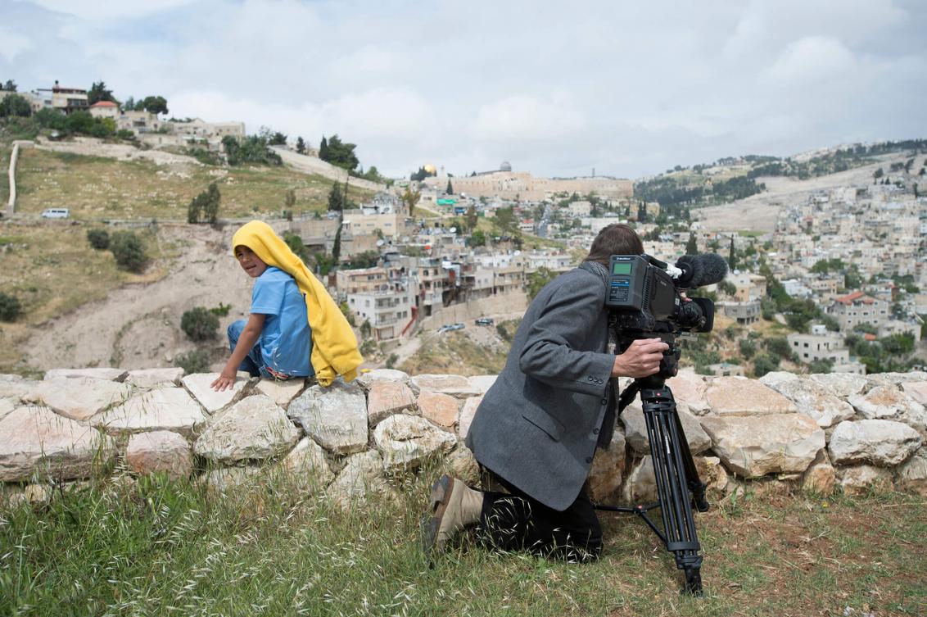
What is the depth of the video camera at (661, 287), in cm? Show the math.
Opposite edges: (608, 274), (728, 271)
Real size ≈ 32.7 cm
Size in pixels = √((728 − 608)² + (274 − 271)²) = 120 px
Focal length ≈ 660 px
Distance = focal length × real size ÷ size in pixels = 660 × 32.7 ÷ 120 = 179.9 cm
